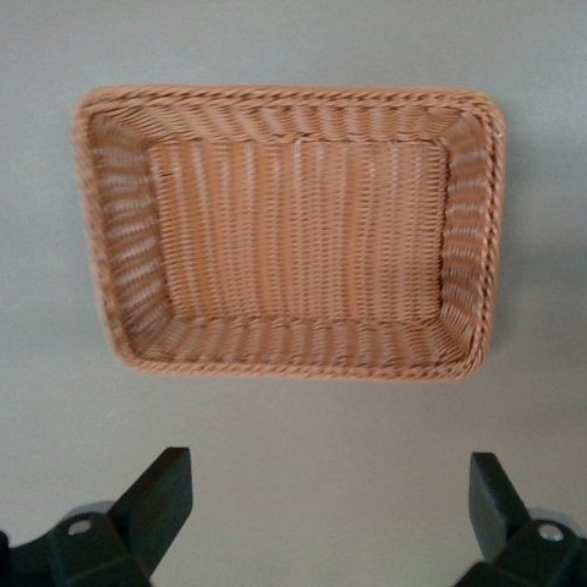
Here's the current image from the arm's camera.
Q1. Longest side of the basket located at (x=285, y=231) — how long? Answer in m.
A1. 0.343 m

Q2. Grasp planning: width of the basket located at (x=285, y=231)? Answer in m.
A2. 0.242 m

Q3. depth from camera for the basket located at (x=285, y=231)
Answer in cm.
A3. 45.1 cm

